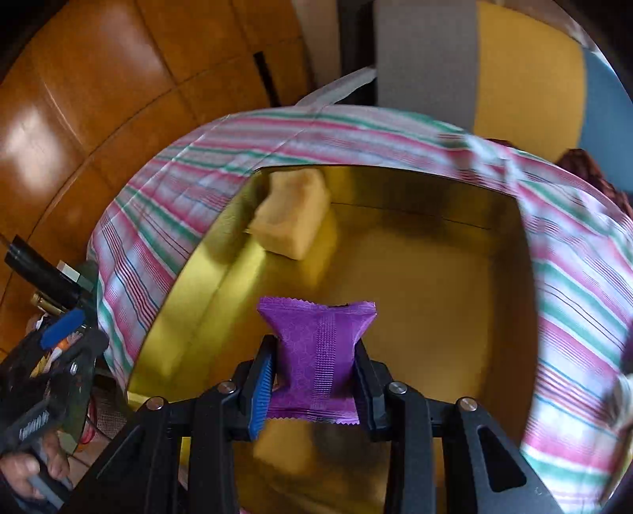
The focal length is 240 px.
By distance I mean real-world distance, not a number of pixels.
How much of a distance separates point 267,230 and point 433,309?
15.4cm

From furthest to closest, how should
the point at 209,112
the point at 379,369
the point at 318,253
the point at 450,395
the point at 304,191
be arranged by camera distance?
1. the point at 209,112
2. the point at 318,253
3. the point at 304,191
4. the point at 450,395
5. the point at 379,369

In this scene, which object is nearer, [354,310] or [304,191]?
[354,310]

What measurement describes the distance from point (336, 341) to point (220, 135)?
579 mm

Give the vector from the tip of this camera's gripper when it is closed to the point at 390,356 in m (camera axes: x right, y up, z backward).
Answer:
(0.058, -0.024, -0.039)

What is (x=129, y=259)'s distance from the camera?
0.310 meters

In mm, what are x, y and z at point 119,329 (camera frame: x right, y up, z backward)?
(-259, -73, -247)

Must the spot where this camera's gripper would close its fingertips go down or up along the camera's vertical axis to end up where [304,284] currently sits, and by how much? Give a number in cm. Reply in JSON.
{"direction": "up", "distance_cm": 2.9}

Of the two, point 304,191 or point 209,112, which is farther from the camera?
point 209,112

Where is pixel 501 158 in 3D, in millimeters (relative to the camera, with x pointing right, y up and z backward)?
(285, 176, -249)

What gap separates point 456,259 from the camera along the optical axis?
192mm

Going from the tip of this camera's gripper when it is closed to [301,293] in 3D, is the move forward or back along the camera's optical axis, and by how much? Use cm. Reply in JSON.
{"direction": "forward", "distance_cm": 8.4}

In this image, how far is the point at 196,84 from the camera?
0.606 m

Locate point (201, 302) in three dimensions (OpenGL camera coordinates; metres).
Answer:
(-0.106, -0.026, -0.217)

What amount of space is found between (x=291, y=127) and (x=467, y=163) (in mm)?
315

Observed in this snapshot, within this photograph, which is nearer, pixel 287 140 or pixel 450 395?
pixel 450 395

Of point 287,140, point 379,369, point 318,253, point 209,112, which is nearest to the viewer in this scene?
point 379,369

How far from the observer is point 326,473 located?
132mm

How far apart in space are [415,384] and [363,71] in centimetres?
92.5

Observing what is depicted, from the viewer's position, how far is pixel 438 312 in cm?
17.5

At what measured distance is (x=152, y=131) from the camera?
22.87 inches

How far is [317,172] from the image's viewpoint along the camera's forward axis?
0.701 ft

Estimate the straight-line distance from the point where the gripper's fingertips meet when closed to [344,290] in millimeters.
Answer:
84

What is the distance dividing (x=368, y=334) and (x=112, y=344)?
0.324m

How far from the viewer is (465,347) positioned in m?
0.154

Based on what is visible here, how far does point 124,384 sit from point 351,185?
0.349m

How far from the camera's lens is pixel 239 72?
27.82 inches
